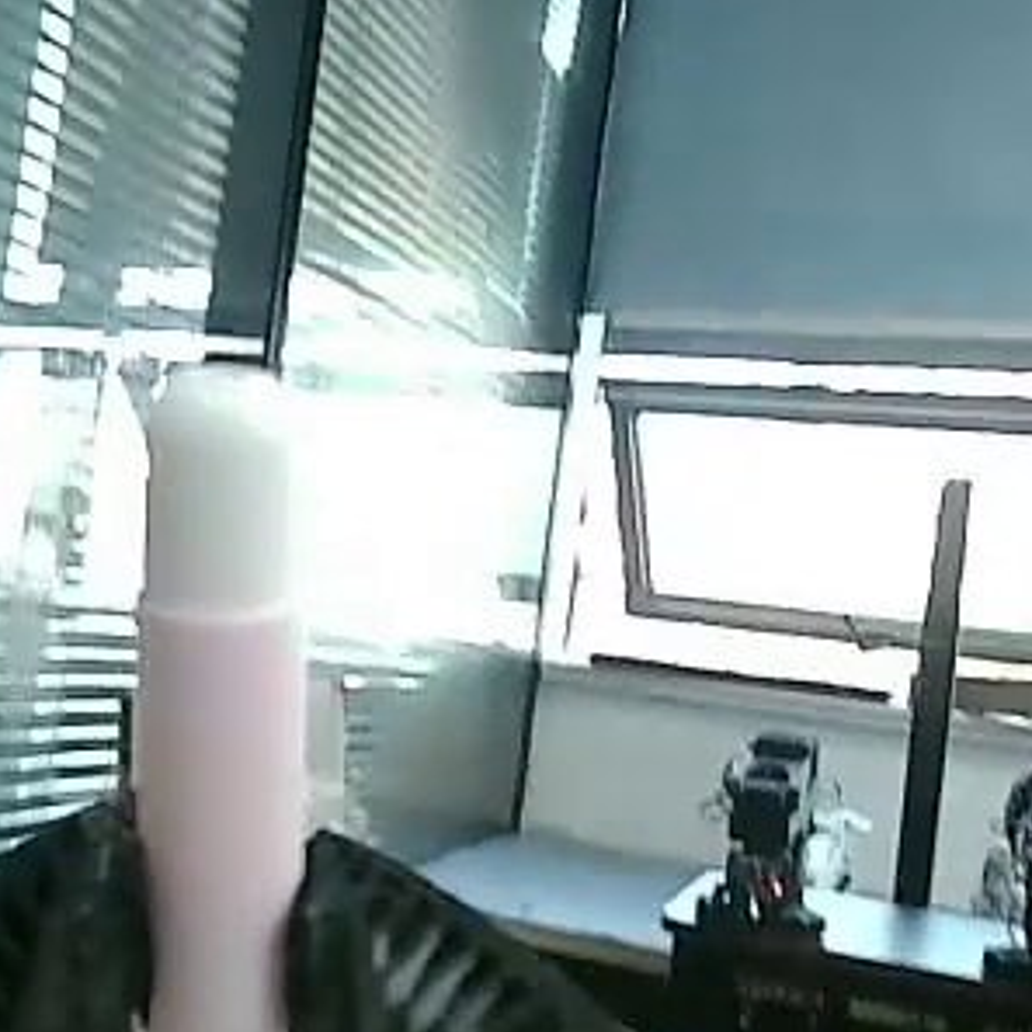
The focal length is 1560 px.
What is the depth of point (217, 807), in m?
0.12
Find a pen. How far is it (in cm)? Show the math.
Location: (217, 637)
Endpoints: (147, 899), (293, 899)
Size in pixels = 293 − 147 = 146 px
Physical size ≈ 1.2 cm
Distance = focal length × physical size ÷ size in pixels = 1560 × 1.2 ÷ 146 = 12.8 cm
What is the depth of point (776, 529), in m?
1.99
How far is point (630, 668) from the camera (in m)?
2.00
